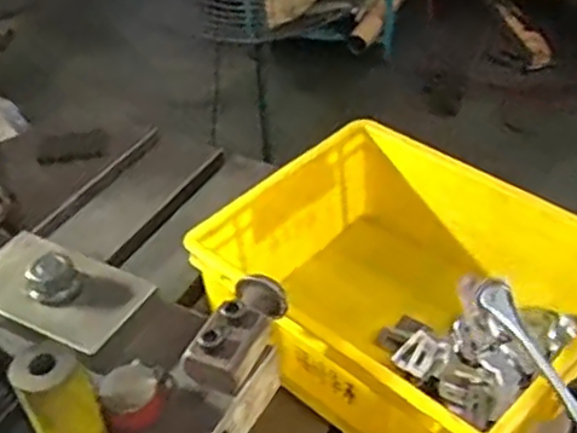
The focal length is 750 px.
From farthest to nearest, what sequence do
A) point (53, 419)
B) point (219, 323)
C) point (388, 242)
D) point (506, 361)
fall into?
1. point (388, 242)
2. point (506, 361)
3. point (219, 323)
4. point (53, 419)

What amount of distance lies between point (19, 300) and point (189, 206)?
0.396m

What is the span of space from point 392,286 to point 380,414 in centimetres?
19.7

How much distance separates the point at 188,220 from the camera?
3.244 feet

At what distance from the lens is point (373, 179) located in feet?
2.870

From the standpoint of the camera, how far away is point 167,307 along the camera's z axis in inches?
24.27

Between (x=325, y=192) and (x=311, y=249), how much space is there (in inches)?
3.01

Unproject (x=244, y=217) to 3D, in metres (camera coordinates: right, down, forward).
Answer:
(-0.042, 0.001, 0.737)

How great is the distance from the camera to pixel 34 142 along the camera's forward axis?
1.037 meters

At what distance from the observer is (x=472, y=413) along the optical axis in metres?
0.623

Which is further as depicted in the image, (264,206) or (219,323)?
(264,206)

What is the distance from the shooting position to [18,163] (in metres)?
1.036

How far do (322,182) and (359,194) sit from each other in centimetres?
10.5

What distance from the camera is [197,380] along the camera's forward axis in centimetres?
55.8

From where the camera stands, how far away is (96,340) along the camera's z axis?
1.895 feet

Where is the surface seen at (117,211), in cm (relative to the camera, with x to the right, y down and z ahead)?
(-22.5, -0.7, 100.3)

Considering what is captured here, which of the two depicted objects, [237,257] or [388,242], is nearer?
[237,257]

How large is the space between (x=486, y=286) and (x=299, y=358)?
189 millimetres

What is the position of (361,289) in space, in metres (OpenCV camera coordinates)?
(0.080, 0.080, 0.810)

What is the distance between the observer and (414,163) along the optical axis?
779 mm

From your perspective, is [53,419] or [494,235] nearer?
[53,419]

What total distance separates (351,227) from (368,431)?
0.310 metres

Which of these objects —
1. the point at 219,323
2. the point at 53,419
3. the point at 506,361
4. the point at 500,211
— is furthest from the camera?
the point at 500,211
